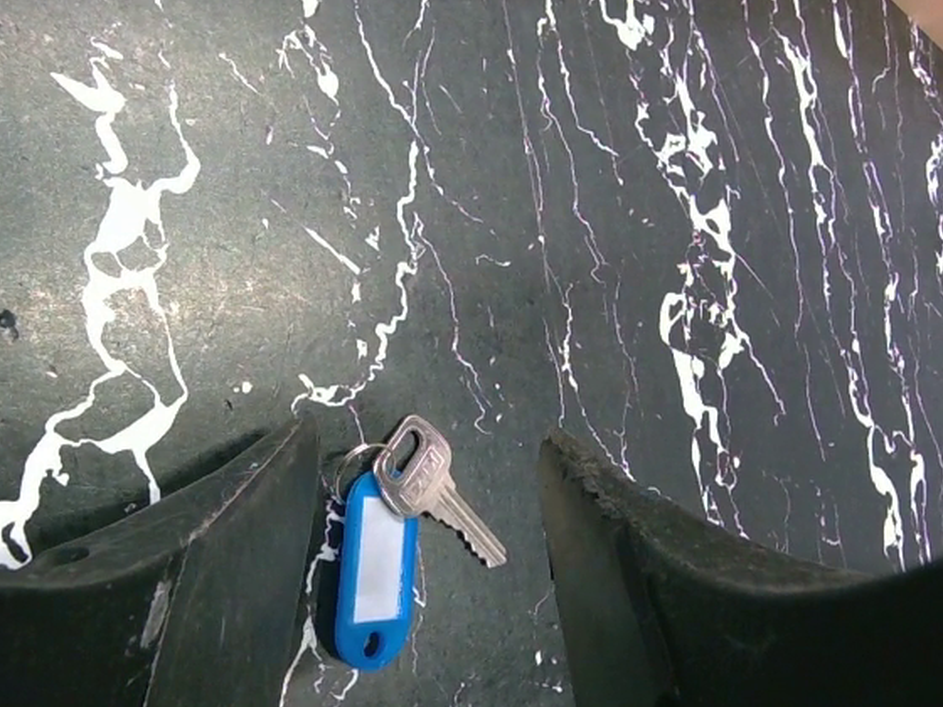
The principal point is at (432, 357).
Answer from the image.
1. Measured from the camera, what are the coordinates of the blue tag along x right, y down, z forward? Please use millimetres.
[-13, 48, 163]
2. Measured from the camera, what are the coordinates of the small silver key along x right, y down, z forward? Please use millimetres.
[-4, 34, 168]
